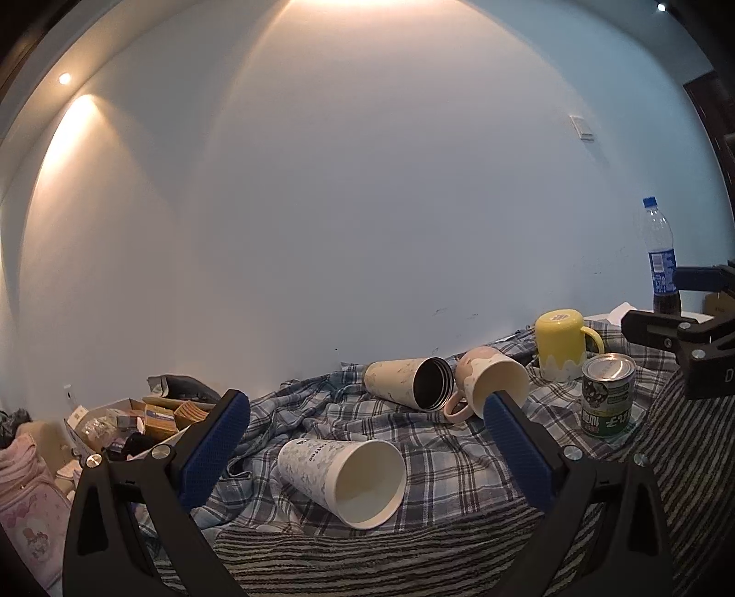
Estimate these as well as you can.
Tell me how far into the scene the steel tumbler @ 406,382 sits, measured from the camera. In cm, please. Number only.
39.7
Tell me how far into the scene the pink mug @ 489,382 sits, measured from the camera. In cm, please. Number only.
31.1
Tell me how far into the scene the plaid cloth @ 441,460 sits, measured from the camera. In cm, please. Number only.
27.6
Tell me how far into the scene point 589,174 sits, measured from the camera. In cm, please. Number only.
61.2
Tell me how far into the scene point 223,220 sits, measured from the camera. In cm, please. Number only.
59.8
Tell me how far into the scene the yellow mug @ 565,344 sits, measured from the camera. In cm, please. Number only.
33.1
